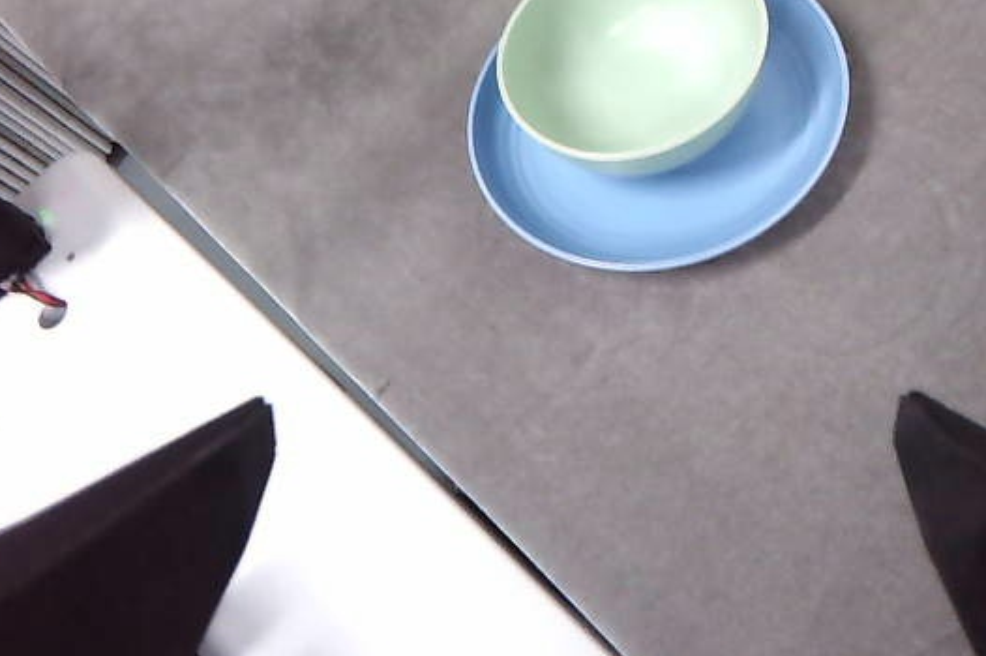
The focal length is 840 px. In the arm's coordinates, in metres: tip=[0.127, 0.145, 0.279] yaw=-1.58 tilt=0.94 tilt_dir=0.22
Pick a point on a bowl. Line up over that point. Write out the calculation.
Bowl: pixel (630, 53)
Going straight down, the gripper lands at: (772, 611)
Error right in the image ~ -0.047 m
Error up in the image ~ 0.281 m
Image right, in the arm's axes = (cos(yaw), sin(yaw)) = (cos(-1.58), sin(-1.58)) = (-0.009, -1.000)
Image up, in the arm's axes = (-sin(yaw), cos(yaw)) = (1.000, -0.009)
Move = error right * image right + error up * image up = -0.047 * (-0.009, -1.000) + 0.281 * (1.000, -0.009) = (0.281, 0.044) m
Goal = tip + move = (0.127, 0.145) + (0.281, 0.044) = (0.408, 0.189) m
Distance to move = sqrt(0.281**2 + 0.044**2) = 0.284 m
Lined up to begin with (within 0.02 m)? 0.284 >= 0.02, so no
